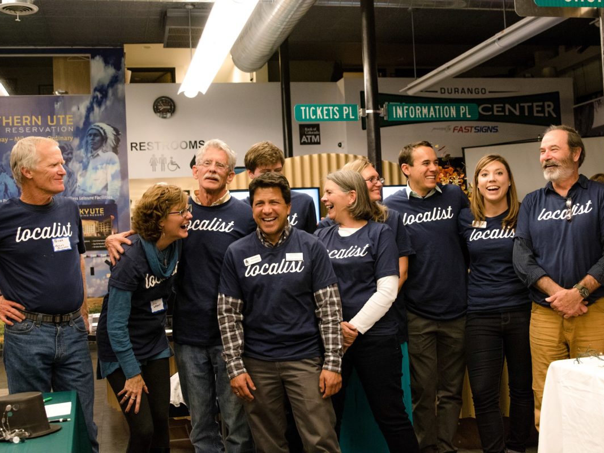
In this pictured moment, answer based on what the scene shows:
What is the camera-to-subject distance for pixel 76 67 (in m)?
8.75

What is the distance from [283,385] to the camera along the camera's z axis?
2548 mm

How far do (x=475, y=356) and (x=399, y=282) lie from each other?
52cm

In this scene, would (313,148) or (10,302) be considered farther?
(313,148)

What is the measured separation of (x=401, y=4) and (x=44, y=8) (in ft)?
13.2

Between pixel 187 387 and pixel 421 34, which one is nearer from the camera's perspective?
pixel 187 387

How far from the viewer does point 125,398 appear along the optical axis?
2471 millimetres

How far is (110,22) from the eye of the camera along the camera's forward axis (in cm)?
780

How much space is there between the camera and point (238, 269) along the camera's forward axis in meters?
2.56

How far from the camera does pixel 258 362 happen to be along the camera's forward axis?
253cm

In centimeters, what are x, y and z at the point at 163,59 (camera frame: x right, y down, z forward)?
(-224, -271, 1008)

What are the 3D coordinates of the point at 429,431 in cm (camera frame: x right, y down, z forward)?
(65, 104, 316)

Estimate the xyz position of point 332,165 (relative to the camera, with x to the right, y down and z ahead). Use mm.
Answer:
(320, -644, 6528)

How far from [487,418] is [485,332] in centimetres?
43

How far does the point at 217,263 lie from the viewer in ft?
8.97

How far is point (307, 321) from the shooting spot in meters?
2.54

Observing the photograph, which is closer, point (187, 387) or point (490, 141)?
point (187, 387)

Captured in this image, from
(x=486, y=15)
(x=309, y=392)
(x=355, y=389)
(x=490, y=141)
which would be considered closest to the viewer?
(x=309, y=392)

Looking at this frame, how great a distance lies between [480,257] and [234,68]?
861 cm

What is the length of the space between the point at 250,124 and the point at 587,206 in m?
6.69

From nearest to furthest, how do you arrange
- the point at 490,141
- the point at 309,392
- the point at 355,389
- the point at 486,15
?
the point at 309,392, the point at 355,389, the point at 486,15, the point at 490,141

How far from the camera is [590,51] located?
9692 mm

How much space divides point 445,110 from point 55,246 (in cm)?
512
